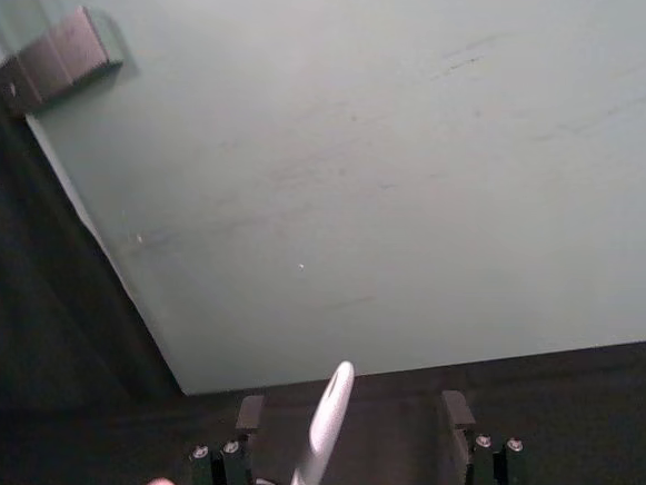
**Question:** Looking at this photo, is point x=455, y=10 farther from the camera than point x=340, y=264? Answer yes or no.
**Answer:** No

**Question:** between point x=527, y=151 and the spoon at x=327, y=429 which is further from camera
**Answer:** It's point x=527, y=151.

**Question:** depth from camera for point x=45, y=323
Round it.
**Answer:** Roughly 85 centimeters from the viewpoint.

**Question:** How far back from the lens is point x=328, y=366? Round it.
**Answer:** That's 85 centimeters.

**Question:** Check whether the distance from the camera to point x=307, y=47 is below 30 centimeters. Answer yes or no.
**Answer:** No

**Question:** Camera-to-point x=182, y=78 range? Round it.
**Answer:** Point x=182, y=78 sits about 73 centimeters away.

